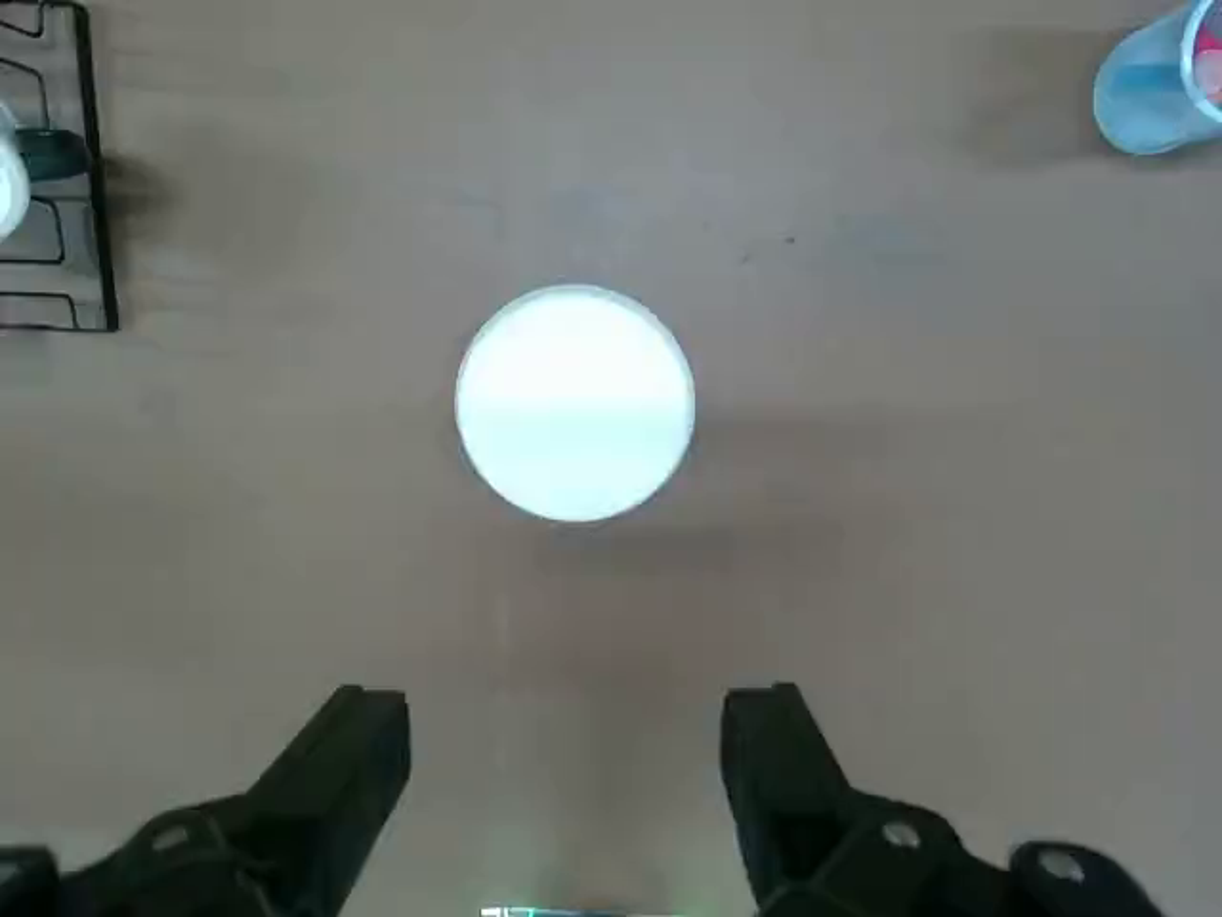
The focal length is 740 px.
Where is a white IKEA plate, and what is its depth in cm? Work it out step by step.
Pixel: (575, 402)
Edge pixels: (455, 404), (694, 404)
Apparent size = 694 - 455 = 239 px
True size ≈ 17.6 cm
Distance from the camera = focal length * true size / apparent size = 740 * 17.6 / 239 = 54.5 cm
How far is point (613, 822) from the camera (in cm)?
66.1
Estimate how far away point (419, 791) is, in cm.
66.0
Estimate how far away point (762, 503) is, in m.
0.583
